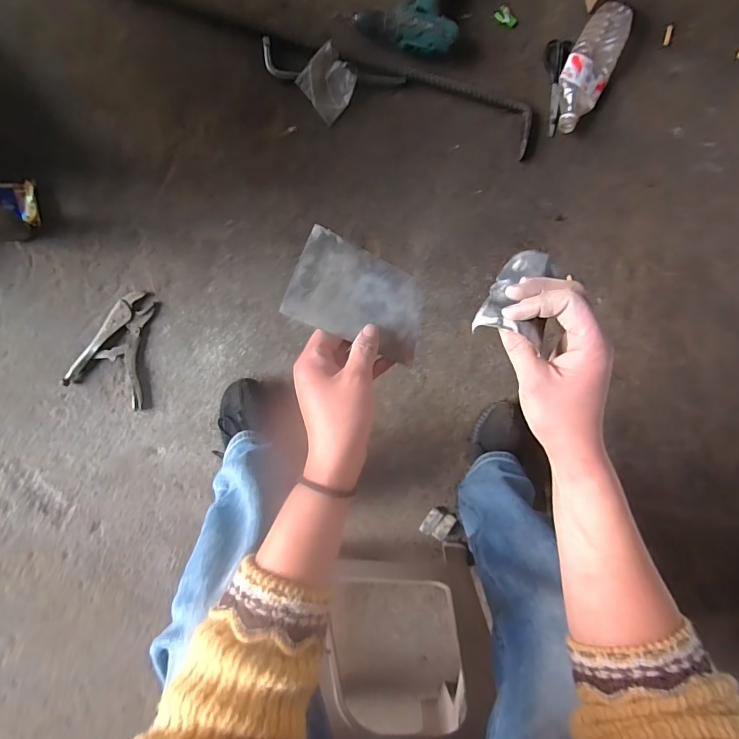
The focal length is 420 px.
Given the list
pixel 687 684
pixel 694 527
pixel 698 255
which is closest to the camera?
pixel 687 684

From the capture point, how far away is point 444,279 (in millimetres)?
811

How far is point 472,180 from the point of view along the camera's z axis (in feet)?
2.556

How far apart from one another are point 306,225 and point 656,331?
73.3cm

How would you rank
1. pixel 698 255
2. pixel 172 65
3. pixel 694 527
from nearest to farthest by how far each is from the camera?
pixel 172 65 < pixel 698 255 < pixel 694 527

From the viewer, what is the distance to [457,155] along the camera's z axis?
0.775 meters

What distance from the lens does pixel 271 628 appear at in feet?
0.914

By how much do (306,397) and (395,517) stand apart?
1.942 ft

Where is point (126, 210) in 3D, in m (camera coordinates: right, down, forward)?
(-0.431, -0.281, 0.740)

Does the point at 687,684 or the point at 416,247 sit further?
the point at 416,247

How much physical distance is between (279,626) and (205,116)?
0.803 metres

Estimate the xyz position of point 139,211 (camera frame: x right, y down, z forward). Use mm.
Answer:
(-409, -281, 742)

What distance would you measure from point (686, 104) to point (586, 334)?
0.780 m

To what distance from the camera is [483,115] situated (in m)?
0.753

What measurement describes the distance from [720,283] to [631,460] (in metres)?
0.396

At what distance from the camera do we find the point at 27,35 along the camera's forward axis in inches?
27.47

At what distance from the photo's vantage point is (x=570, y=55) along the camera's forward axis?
723 mm

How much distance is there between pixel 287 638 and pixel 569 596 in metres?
0.225

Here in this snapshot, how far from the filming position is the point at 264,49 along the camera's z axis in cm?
72.4

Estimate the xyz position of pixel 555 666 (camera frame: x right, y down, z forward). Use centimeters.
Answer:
(17.5, 27.9, 39.3)

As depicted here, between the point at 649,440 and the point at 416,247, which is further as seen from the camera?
the point at 649,440

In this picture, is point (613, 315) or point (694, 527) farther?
point (694, 527)

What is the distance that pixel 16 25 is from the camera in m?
0.695
